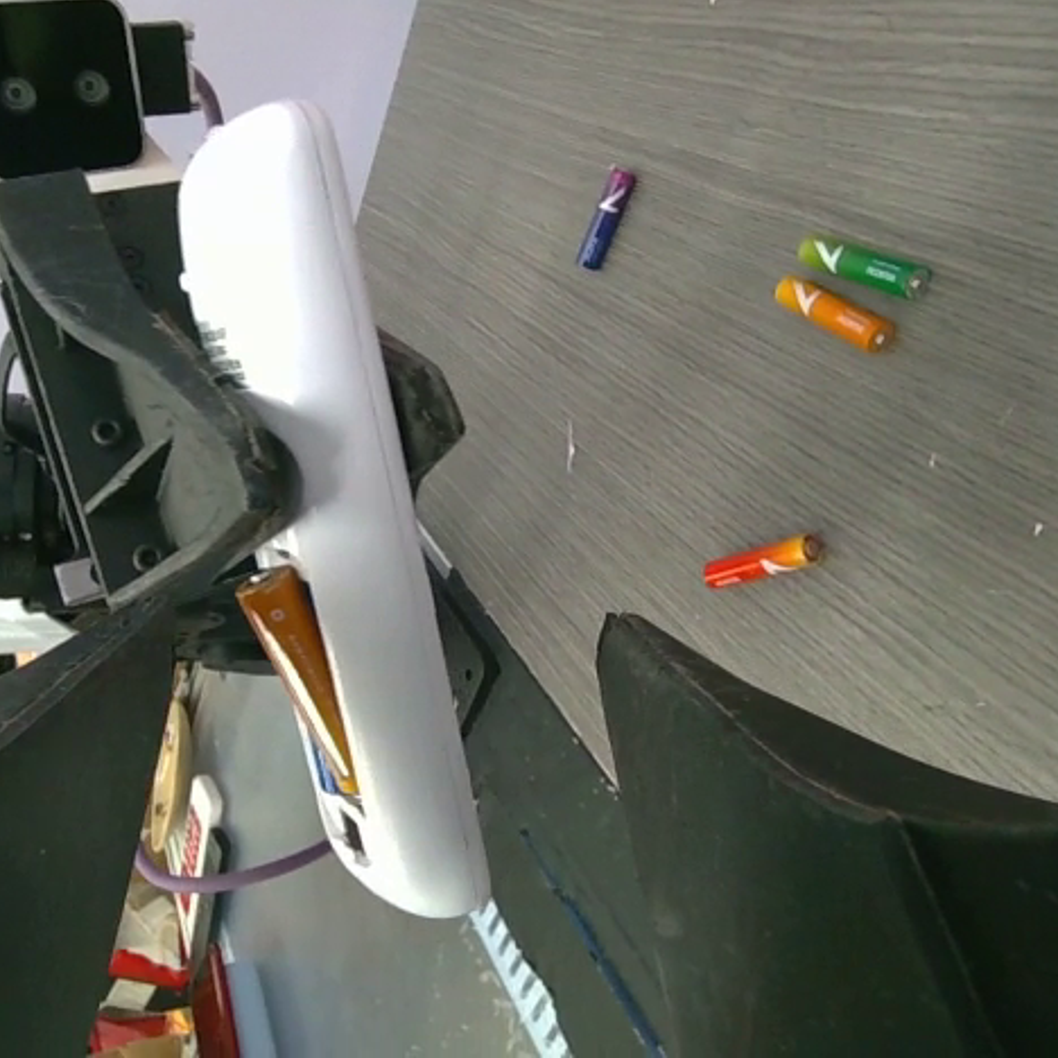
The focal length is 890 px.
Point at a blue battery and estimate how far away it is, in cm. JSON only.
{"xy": [611, 209], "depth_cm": 37.5}
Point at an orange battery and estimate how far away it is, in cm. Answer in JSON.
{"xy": [846, 322], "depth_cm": 27.1}
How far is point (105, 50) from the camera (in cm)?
22.0
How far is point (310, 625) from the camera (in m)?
0.147
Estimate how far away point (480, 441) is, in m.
0.467
